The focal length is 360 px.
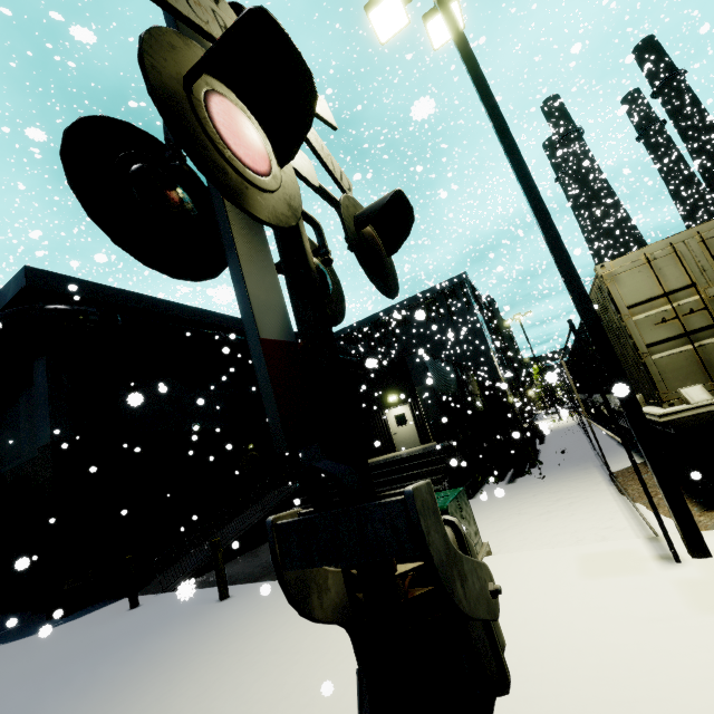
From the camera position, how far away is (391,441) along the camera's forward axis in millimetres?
20781

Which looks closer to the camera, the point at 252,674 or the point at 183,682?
the point at 252,674

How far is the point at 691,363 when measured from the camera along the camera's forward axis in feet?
18.8

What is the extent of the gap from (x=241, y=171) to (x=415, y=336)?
122ft

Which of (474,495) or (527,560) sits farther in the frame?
(474,495)

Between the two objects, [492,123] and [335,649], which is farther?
[492,123]

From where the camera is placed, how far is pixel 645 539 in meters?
4.82

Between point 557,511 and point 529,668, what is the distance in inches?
206

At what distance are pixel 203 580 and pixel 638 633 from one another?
1012 cm

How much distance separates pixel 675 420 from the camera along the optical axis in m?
5.50

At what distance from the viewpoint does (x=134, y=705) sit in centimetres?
429

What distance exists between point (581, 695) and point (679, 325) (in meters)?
5.68

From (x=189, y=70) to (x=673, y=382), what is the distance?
7.46m

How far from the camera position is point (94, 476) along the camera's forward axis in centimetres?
1202

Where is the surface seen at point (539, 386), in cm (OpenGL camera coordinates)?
(3347, -542, -6550)

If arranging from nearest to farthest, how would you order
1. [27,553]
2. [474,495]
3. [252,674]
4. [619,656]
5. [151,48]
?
1. [151,48]
2. [619,656]
3. [252,674]
4. [474,495]
5. [27,553]

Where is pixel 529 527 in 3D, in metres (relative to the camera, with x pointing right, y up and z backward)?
(3.39, -3.35, -7.02)

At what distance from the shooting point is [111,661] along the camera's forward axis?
5.89 metres

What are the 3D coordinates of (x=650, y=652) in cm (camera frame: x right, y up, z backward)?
(237, -238, -288)

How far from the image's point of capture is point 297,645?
4633 mm

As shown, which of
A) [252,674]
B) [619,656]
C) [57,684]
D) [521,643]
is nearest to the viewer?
[619,656]

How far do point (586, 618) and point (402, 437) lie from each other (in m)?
17.1

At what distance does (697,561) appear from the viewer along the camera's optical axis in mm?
3947
